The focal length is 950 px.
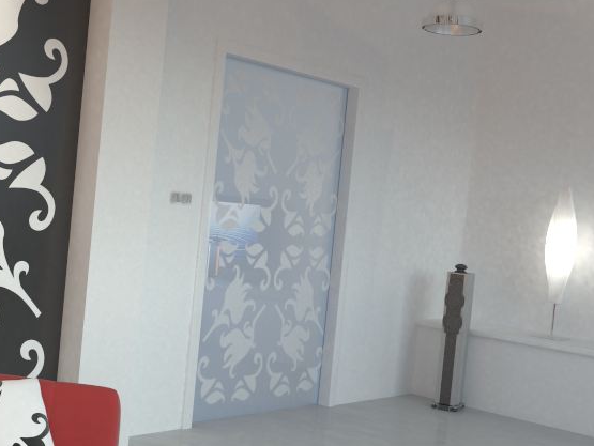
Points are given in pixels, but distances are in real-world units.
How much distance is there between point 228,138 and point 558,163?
317cm

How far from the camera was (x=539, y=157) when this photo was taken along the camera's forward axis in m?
8.21

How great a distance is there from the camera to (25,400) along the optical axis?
3.71 metres

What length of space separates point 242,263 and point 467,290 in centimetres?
202

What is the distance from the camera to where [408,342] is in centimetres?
811

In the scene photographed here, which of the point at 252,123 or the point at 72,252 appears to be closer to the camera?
the point at 72,252

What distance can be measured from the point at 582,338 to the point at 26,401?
5.40m

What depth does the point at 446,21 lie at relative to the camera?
18.9ft

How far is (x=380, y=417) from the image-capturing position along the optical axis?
23.3 ft

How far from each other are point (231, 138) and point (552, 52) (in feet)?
10.8

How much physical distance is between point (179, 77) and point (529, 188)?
3661 mm

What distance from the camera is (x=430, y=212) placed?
821cm

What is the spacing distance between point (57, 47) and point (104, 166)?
698 mm

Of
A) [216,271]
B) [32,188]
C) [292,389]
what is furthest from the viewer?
[292,389]

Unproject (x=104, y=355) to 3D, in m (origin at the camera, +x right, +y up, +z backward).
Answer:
(-1.10, -0.76, -5.40)

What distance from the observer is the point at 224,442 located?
5.93m

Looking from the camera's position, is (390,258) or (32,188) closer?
(32,188)

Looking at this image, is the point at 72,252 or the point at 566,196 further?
the point at 566,196

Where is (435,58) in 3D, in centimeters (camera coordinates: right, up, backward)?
(117, 140, -806)

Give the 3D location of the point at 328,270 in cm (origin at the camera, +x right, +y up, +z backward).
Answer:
(24, -37, -735)

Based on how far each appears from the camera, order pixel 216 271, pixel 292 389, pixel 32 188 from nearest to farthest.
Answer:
1. pixel 32 188
2. pixel 216 271
3. pixel 292 389

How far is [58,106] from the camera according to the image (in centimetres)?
527

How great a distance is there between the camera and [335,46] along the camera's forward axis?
7.05 meters
